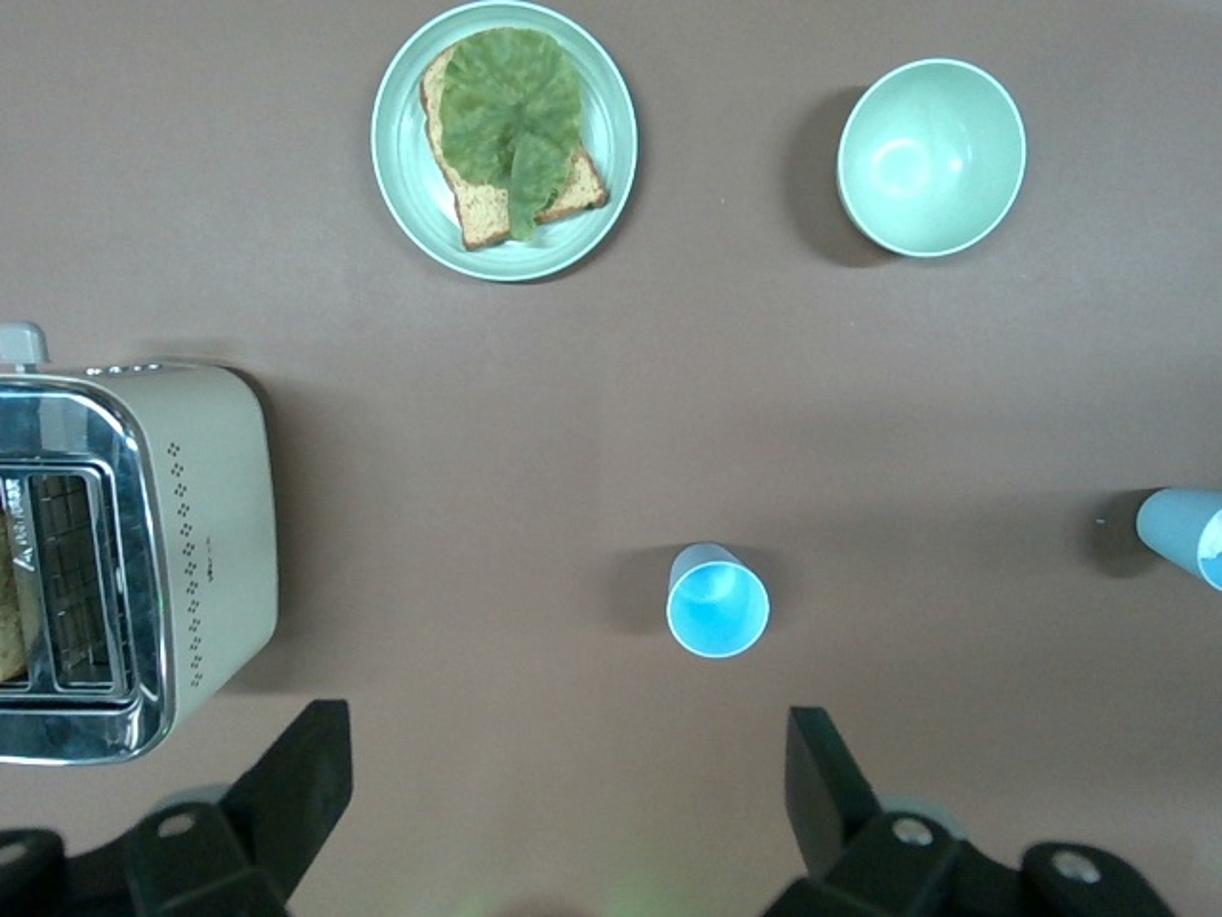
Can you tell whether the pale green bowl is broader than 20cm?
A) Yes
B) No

B

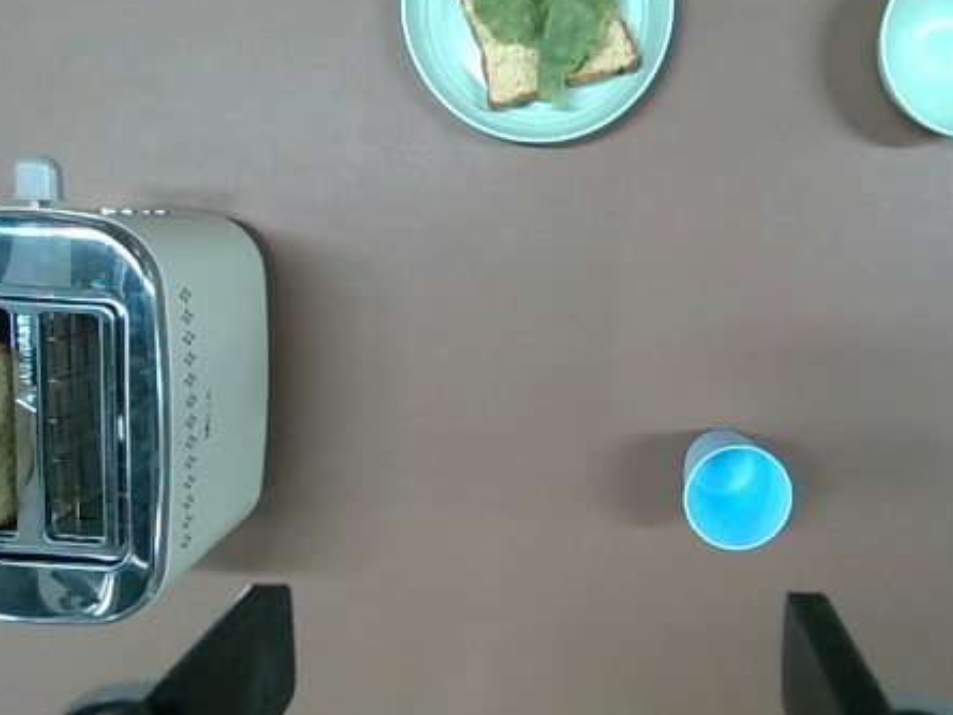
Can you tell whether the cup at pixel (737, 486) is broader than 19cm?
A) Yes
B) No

B

